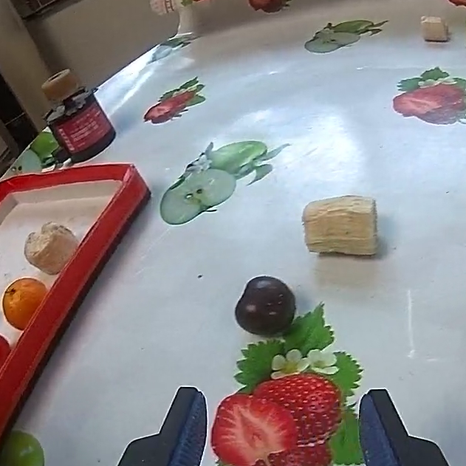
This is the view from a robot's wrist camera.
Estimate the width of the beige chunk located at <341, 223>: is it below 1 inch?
nope
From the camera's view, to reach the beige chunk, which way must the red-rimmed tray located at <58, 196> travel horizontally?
right
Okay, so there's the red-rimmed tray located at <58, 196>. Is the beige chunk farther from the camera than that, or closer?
closer
